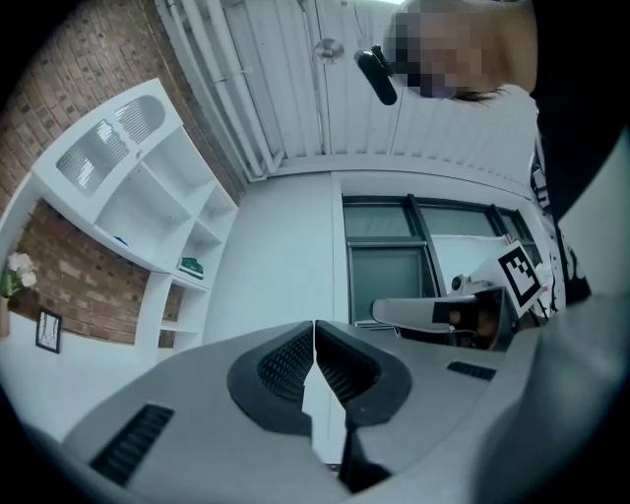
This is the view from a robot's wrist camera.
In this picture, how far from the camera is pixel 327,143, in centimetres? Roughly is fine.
146 centimetres
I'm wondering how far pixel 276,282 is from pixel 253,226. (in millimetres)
626 millimetres
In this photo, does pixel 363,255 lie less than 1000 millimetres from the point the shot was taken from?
nope
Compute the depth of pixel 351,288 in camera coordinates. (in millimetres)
1283 millimetres
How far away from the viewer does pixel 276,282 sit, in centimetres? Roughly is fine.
109 centimetres
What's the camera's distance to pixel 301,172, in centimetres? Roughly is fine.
168 centimetres
